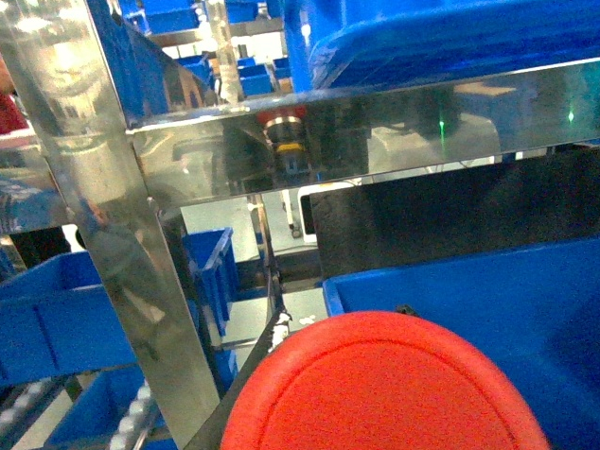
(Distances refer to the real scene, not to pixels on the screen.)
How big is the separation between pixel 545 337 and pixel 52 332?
822 mm

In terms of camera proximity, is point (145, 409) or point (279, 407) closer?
point (279, 407)

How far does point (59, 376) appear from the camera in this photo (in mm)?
736

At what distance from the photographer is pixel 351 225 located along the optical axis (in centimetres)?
49.6

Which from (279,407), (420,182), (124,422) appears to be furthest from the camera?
(124,422)

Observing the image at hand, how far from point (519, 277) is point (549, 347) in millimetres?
129

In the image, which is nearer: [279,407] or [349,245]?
[279,407]

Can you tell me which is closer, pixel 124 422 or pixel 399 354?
pixel 399 354

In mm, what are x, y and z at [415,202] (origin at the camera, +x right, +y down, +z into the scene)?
(149, -29, 490)

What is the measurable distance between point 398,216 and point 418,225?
0.098 ft

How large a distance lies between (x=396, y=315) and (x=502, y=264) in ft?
1.59

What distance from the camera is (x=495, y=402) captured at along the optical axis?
0.06 m

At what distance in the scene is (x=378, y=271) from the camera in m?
0.50

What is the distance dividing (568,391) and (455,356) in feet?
1.79

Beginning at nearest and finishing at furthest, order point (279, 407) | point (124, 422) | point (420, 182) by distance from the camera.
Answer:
point (279, 407) → point (420, 182) → point (124, 422)

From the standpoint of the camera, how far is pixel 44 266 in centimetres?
92.6

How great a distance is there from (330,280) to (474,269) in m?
0.19

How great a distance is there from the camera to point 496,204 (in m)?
0.49

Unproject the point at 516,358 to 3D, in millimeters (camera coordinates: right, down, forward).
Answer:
(308, 192, 532)

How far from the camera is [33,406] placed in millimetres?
689

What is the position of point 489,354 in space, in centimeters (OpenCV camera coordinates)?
(27.2, 18.6, 53.7)

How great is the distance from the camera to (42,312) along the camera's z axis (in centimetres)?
69.3

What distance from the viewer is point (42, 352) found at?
0.71 meters
